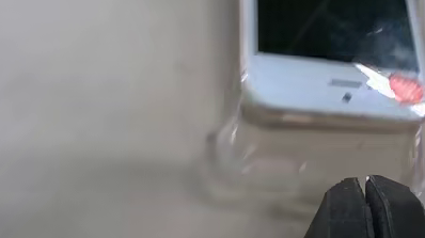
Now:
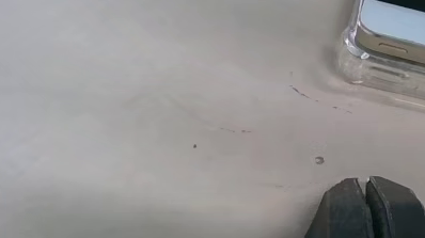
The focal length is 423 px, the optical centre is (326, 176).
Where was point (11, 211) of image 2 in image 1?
out of view
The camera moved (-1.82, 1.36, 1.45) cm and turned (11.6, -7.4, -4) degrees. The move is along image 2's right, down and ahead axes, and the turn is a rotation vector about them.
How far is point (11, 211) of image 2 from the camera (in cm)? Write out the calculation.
In image 1: out of view, so can't triangulate
Depth by eye: about 10.1 cm
